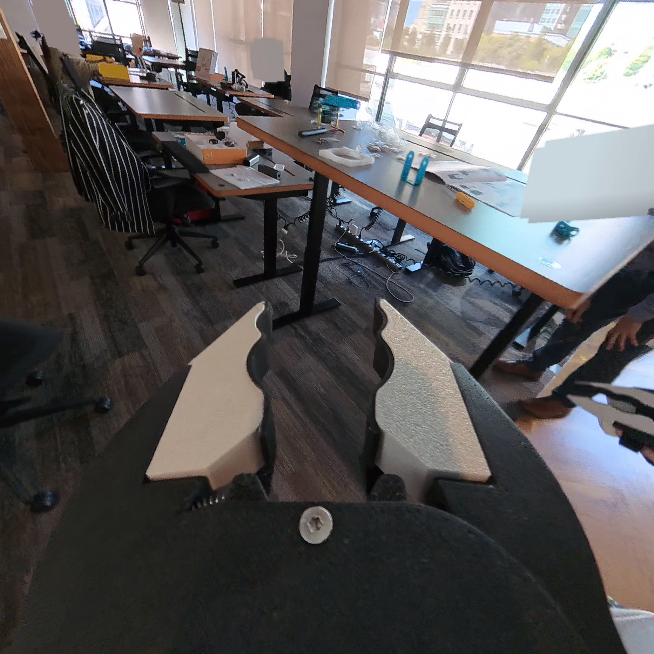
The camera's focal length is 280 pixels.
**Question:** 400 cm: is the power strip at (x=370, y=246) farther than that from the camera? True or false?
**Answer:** False.

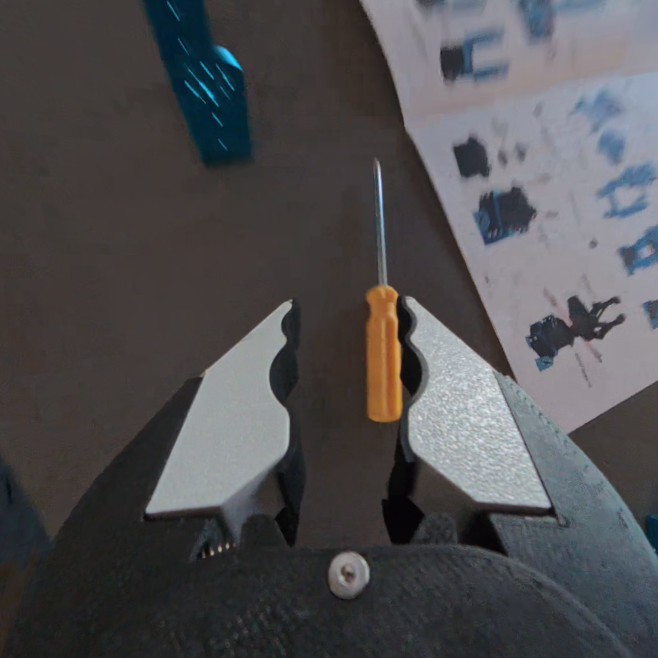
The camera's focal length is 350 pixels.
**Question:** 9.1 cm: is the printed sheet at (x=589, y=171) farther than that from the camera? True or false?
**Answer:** True.

